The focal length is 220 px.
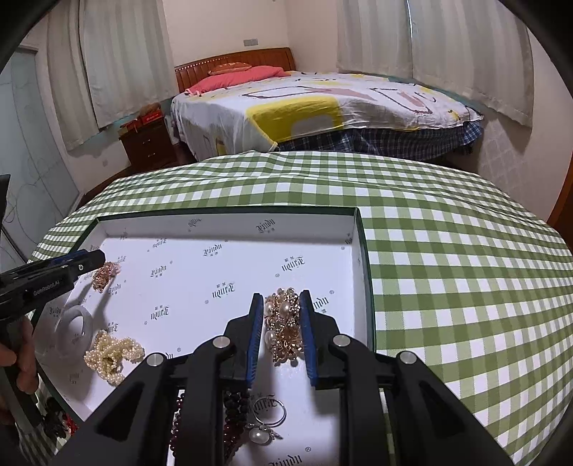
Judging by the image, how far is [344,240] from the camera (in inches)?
7.30

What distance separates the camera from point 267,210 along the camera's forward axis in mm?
182

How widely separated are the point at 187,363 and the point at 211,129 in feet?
2.238

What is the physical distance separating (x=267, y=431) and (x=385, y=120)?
26.81 inches

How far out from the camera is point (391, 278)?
157 mm

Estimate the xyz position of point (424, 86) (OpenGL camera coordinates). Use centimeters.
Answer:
(94.8, 101.5, -102.3)

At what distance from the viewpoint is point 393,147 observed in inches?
23.57

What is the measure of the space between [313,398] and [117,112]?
8.226ft

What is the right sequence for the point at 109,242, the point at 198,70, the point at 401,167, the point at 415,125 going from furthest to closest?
the point at 198,70 > the point at 415,125 > the point at 401,167 > the point at 109,242

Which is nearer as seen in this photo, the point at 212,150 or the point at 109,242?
the point at 109,242

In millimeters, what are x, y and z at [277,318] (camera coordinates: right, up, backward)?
(-5, -52, -127)

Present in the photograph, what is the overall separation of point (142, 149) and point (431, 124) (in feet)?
7.080

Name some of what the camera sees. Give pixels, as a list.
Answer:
- pearl ring (266,426)
- chain (104,274)
- white bangle (73,323)
- cream pearl strand (111,355)

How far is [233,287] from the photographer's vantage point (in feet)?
0.543

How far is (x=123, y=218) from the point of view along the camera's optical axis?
0.216 meters

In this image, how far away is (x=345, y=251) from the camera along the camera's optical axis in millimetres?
180

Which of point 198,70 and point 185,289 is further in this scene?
point 198,70

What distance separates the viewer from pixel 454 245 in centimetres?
17.3
